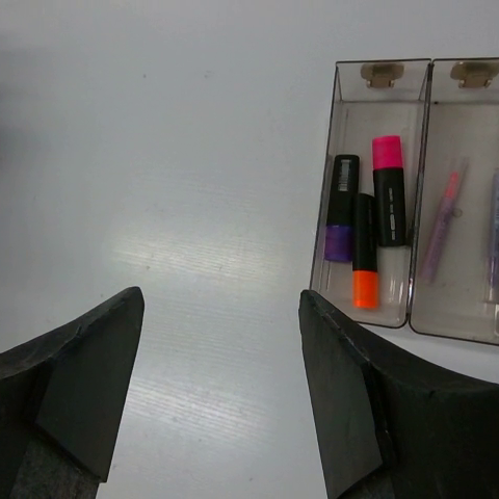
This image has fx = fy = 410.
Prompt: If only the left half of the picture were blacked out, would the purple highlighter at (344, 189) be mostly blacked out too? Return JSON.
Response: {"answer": "no"}

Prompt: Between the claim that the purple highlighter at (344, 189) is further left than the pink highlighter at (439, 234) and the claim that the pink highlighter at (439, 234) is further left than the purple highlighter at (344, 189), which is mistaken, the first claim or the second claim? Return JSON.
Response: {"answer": "the second claim"}

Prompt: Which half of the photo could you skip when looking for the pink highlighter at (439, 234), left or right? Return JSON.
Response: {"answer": "left"}

